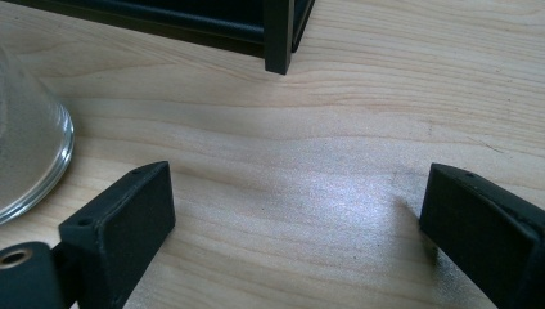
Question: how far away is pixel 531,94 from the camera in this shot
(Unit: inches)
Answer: 6.6 inches

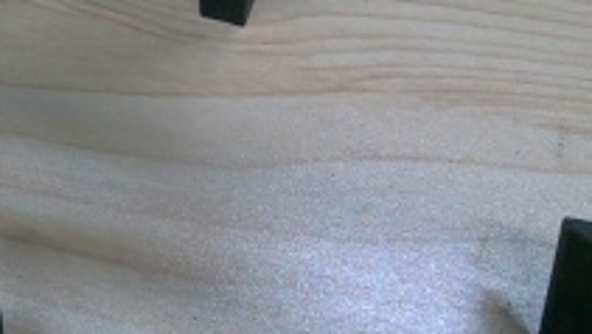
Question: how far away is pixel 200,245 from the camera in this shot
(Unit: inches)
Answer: 5.8 inches

